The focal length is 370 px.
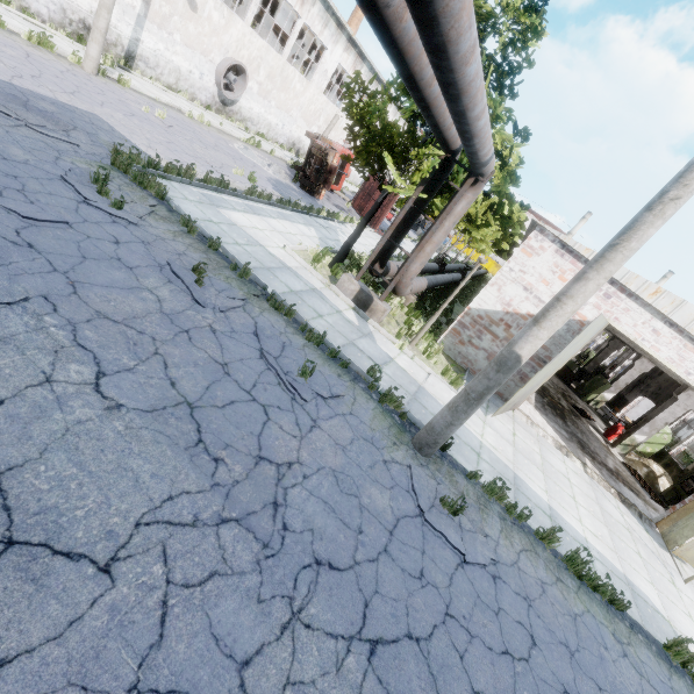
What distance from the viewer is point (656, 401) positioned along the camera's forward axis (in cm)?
2264

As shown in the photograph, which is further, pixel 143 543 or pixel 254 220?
pixel 254 220

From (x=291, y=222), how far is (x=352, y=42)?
25469mm

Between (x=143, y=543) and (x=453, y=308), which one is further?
(x=453, y=308)

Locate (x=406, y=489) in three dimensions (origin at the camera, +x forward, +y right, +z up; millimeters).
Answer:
(5964, 959, -2310)

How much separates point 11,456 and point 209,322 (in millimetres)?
3509

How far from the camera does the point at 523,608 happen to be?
17.7ft

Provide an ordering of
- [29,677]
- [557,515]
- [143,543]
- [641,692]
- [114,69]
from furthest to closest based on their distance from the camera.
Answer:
[114,69], [557,515], [641,692], [143,543], [29,677]

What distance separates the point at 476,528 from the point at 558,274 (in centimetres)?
866

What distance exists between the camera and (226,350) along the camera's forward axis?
6.08 m

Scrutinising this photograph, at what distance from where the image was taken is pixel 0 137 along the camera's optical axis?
23.5 feet

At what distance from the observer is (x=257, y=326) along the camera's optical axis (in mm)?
7121

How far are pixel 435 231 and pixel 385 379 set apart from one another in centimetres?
459

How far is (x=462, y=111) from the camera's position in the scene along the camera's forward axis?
561cm

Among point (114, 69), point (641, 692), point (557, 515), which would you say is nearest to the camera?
point (641, 692)

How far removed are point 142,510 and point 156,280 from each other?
4.23 m

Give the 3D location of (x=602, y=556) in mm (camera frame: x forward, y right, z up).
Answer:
(8135, 5691, -4659)

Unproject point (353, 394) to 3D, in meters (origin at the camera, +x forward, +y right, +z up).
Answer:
(7.34, 0.14, -0.95)

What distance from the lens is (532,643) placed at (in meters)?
4.97

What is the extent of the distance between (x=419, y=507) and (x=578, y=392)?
2072 centimetres

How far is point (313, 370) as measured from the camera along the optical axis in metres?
6.74

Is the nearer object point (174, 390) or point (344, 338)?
point (174, 390)

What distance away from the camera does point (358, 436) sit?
20.8 feet
